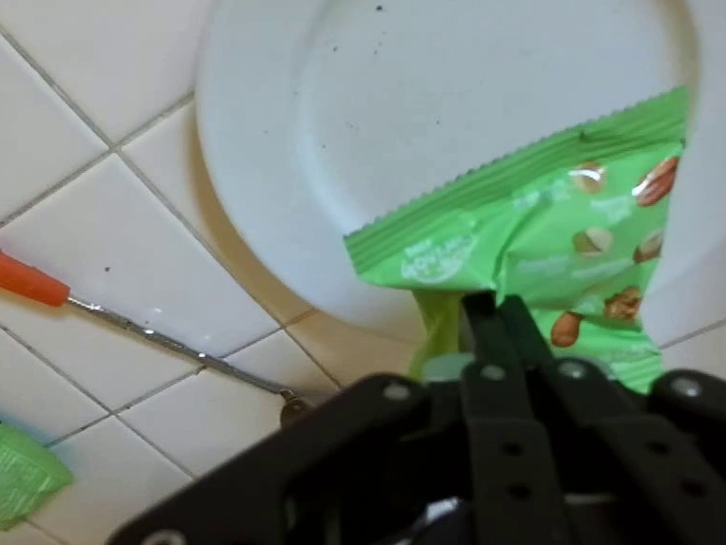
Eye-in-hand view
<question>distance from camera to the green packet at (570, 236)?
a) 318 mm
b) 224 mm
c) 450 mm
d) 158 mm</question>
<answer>d</answer>
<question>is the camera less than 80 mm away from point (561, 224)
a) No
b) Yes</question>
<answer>a</answer>
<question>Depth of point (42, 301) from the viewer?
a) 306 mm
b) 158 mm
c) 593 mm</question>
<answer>a</answer>
